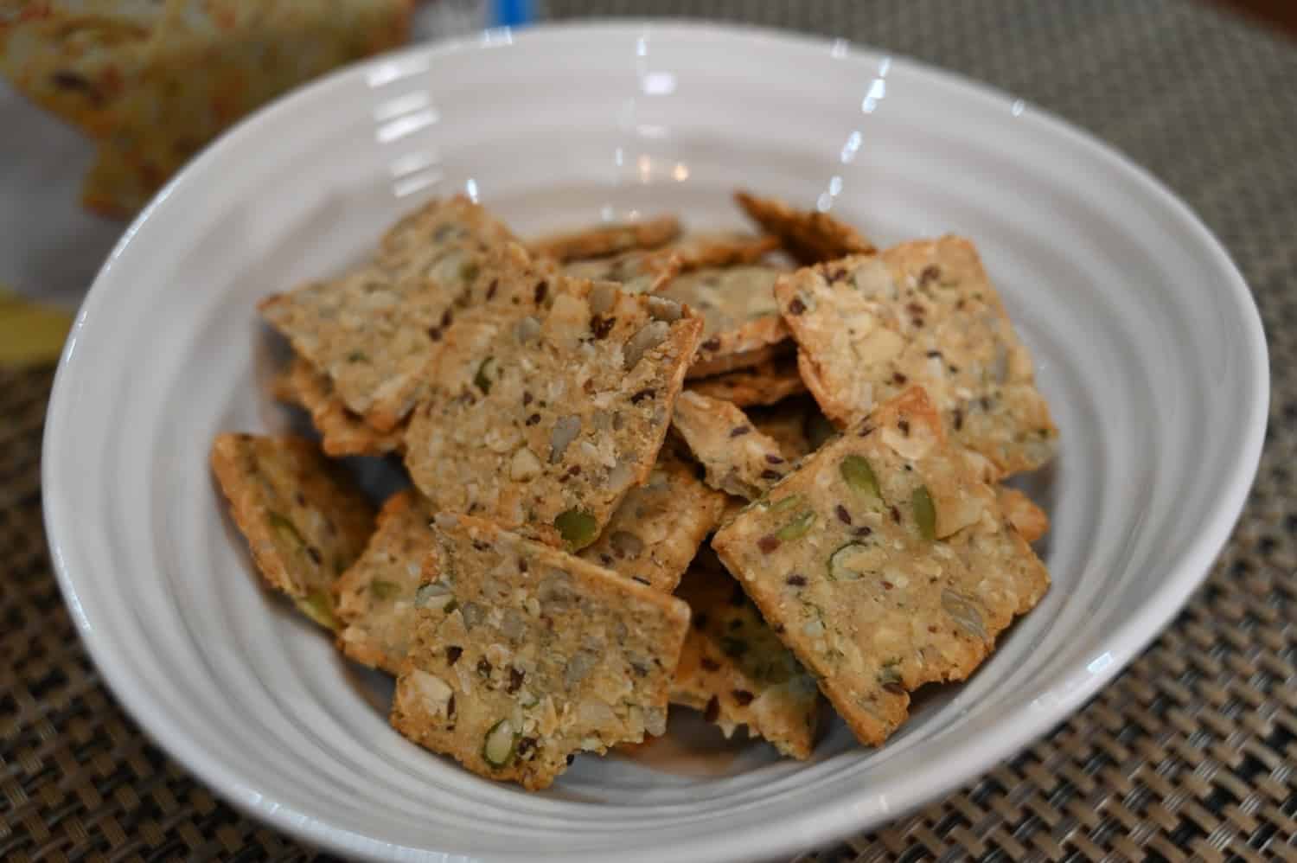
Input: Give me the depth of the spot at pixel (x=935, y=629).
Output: 23.3 centimeters
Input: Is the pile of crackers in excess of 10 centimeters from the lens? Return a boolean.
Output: true
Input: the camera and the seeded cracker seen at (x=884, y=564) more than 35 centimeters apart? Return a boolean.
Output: false
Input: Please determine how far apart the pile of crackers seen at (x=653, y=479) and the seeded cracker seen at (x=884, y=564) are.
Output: 4.1 centimeters
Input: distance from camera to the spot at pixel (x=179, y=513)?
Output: 25.2 centimeters
